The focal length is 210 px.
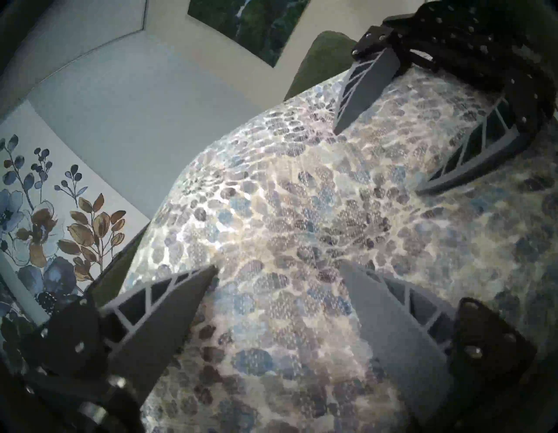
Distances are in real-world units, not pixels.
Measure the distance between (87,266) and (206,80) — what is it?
1480 millimetres

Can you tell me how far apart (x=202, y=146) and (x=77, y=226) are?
800 mm

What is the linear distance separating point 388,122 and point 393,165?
4.0 cm

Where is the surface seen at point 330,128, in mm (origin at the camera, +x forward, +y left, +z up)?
(164, -42, 70)

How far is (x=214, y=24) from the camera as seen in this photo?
1.260 m

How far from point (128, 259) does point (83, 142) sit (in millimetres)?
859

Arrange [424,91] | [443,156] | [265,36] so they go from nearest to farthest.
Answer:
[443,156] → [424,91] → [265,36]

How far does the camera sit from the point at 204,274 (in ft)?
0.350

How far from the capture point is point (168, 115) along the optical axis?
4.084ft

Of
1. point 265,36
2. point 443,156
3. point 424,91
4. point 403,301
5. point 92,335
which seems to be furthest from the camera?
point 265,36

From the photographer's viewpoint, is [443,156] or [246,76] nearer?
[443,156]

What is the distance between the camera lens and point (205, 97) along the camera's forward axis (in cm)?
143.9

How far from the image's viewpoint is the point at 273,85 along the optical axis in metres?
1.464

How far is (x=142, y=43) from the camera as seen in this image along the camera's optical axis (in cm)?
138.5

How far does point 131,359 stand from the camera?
0.178 feet

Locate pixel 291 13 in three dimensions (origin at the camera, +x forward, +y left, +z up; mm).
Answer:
(1059, -74, 1208)

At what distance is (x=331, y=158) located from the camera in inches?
5.87

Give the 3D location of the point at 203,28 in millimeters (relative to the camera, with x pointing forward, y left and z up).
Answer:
(1309, 549, 1381)

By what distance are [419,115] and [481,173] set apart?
69 millimetres

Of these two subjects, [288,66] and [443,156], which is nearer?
[443,156]

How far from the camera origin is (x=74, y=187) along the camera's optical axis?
0.838m

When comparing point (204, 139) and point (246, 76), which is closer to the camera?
point (204, 139)

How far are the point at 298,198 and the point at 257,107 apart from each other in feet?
5.735
